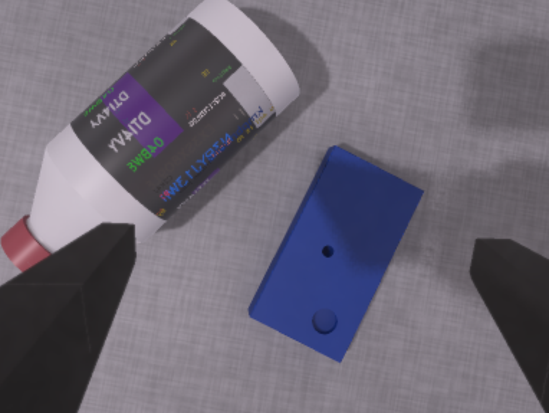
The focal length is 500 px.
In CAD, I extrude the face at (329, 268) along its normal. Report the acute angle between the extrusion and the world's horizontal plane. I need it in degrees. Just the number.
90
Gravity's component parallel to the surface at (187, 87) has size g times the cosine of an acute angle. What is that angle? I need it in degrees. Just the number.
87
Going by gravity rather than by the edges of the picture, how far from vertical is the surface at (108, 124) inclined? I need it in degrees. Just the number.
65
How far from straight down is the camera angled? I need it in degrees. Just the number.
6
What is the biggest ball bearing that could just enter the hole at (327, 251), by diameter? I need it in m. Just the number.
0.006
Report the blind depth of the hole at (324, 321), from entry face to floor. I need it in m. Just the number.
0.004
